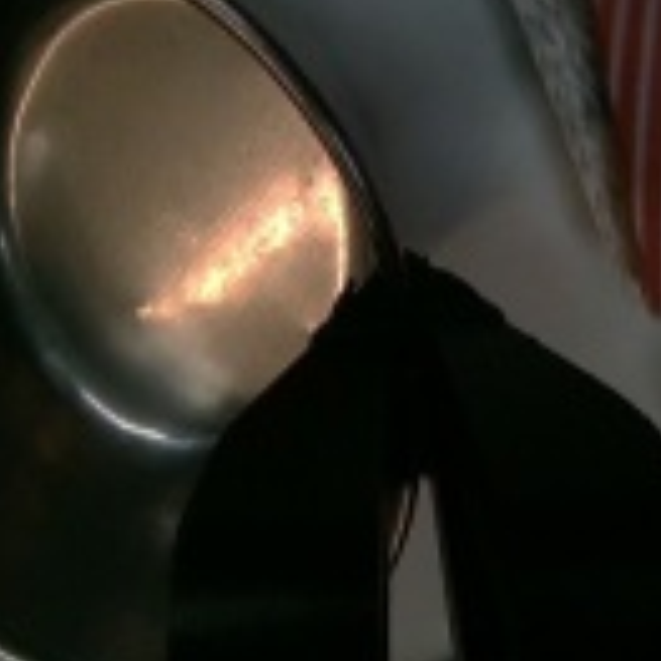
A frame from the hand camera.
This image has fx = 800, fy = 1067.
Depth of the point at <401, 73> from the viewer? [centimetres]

Approximately 19.2 centimetres.

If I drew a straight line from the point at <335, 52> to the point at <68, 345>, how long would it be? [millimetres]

My estimate is 81 millimetres.

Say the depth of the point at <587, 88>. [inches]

6.4 inches or so.

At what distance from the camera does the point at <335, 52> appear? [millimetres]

I'd estimate 193 millimetres.

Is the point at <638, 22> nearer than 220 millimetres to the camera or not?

yes

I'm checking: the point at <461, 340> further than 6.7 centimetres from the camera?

yes

